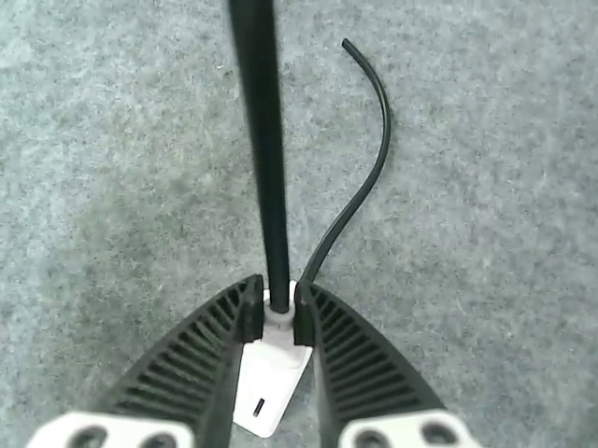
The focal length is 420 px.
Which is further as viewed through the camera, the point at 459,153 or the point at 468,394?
the point at 459,153

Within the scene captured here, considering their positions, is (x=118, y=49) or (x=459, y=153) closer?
(x=459, y=153)

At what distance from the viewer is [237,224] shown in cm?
19.0

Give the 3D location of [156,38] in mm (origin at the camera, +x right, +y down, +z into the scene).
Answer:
(-78, -96, 218)

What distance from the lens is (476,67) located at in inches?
7.53

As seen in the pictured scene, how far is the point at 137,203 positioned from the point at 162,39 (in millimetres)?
87

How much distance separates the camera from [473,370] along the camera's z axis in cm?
16.4

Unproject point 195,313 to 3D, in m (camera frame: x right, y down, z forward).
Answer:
(-0.028, 0.022, 0.107)

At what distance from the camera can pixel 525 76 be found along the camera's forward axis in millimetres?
188

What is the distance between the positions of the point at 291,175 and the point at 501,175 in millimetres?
90

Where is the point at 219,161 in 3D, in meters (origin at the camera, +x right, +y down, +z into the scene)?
(-0.042, -0.029, 0.198)

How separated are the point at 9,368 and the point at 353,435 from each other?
186mm

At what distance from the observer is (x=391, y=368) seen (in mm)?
92

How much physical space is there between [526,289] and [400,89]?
10.2 cm

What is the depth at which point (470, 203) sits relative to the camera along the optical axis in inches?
7.03

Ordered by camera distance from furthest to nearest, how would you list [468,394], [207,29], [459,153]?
1. [207,29]
2. [459,153]
3. [468,394]

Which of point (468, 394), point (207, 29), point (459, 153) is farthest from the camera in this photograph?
point (207, 29)

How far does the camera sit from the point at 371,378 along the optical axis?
0.09 meters

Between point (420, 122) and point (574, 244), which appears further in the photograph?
point (420, 122)

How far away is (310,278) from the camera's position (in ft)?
0.58

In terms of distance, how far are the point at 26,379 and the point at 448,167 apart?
0.21m

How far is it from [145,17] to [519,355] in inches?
9.38

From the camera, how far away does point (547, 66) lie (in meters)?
0.19
